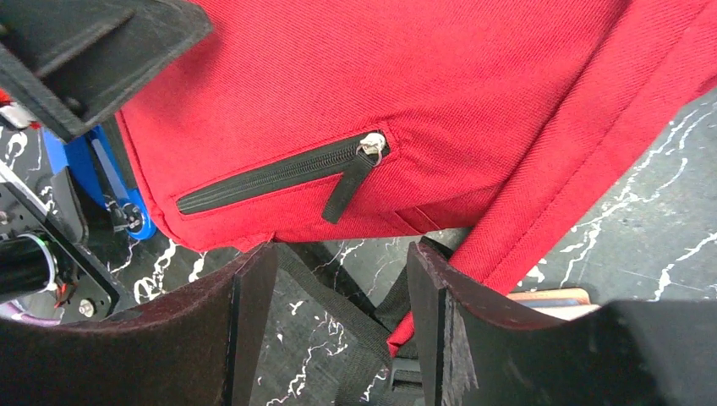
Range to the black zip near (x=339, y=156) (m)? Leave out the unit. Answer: 0.182
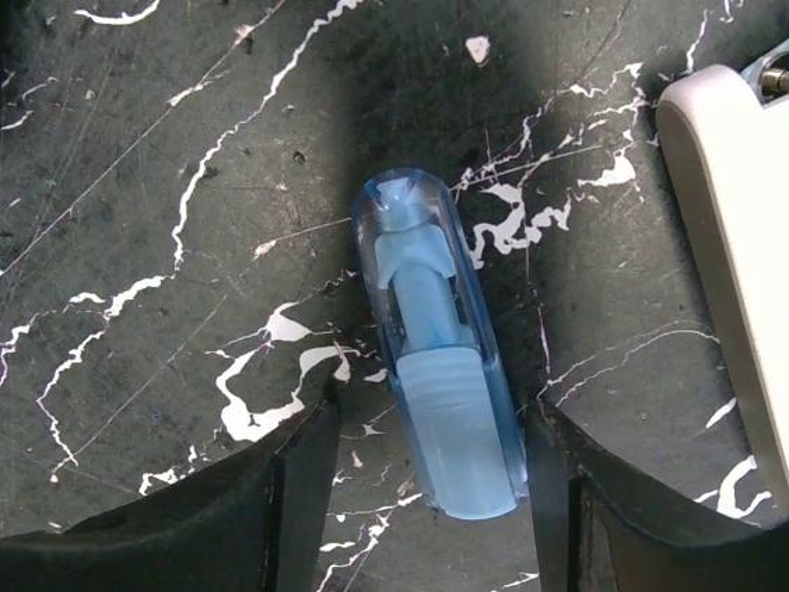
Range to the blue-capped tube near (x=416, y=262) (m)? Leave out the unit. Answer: 0.120
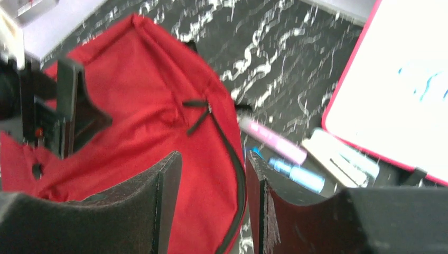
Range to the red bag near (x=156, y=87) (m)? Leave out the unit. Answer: 0.351
